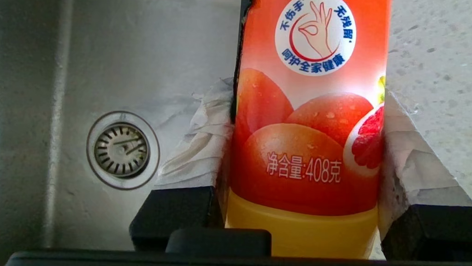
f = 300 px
Q: distance between the orange detergent bottle @ x=309, y=142 and the drain @ x=122, y=152 in inches? Answer in JSON.
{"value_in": 16.2}

As seen in the photo, which lies farther from the camera: the orange detergent bottle @ x=309, y=142 or the drain @ x=122, y=152? Answer in JSON.
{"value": "drain"}

What width must the gripper clear to close on the drain @ x=122, y=152 in inches? Answer in JSON.
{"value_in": 3.1}

